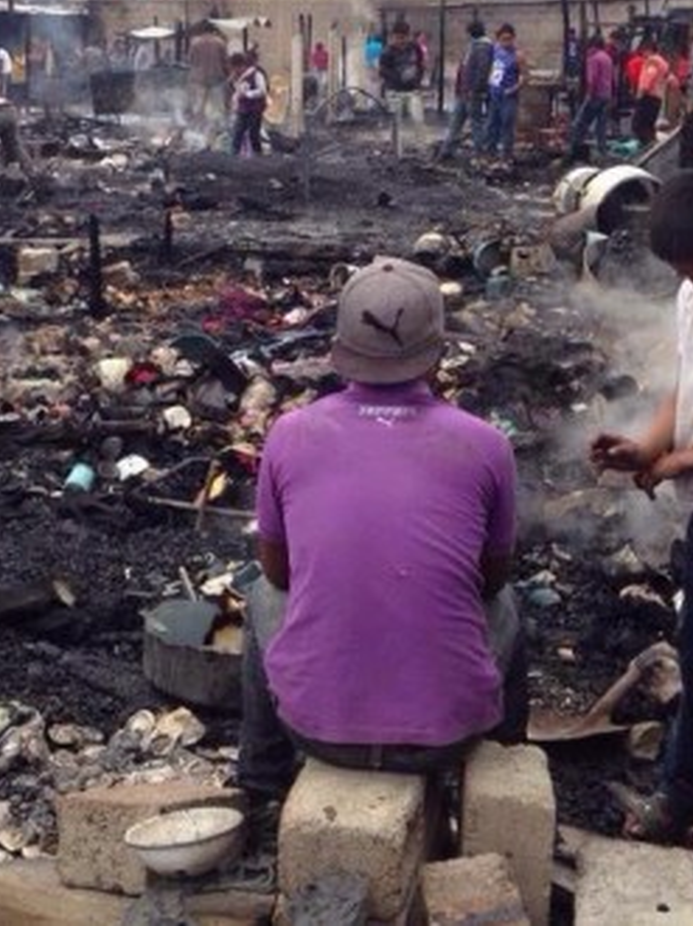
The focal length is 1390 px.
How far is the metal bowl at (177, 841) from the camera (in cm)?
286.9
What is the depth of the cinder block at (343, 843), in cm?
268.2
